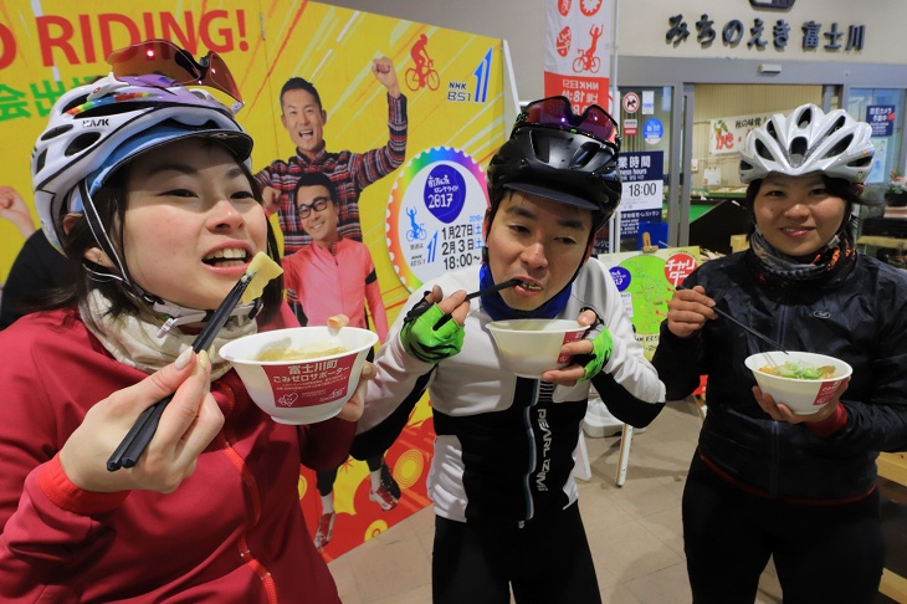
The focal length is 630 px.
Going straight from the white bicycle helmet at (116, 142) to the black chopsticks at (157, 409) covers 299 millimeters.
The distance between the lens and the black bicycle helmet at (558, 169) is 870 millimeters.
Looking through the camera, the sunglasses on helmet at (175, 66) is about 797 millimeters away.
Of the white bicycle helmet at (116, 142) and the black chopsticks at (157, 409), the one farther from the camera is the white bicycle helmet.
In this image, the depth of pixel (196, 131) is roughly 687 millimeters.
